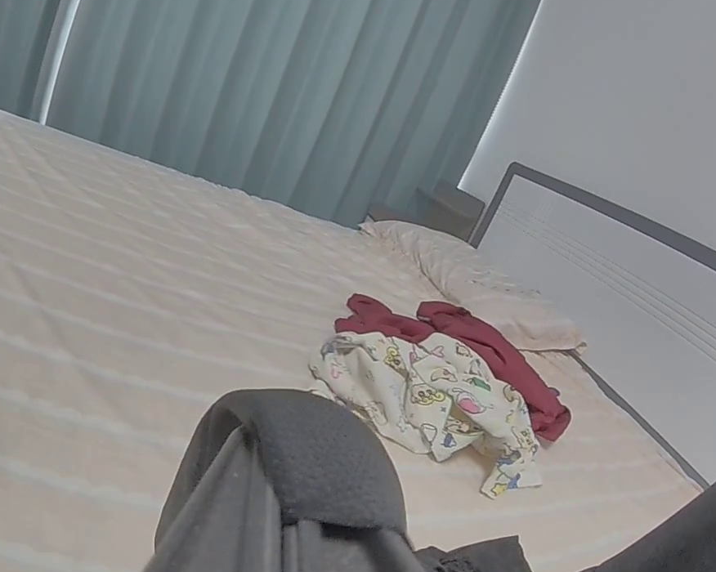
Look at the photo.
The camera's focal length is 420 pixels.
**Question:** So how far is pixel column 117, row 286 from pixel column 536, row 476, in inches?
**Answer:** ~27.5 in

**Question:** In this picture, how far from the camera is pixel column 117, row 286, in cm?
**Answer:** ~57.5 cm

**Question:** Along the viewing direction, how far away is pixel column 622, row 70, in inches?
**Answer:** ~48.1 in

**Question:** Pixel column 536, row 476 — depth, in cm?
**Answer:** ~62.3 cm

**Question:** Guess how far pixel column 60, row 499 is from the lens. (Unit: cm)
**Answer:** ~28.7 cm

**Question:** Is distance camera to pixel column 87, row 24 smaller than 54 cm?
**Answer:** no

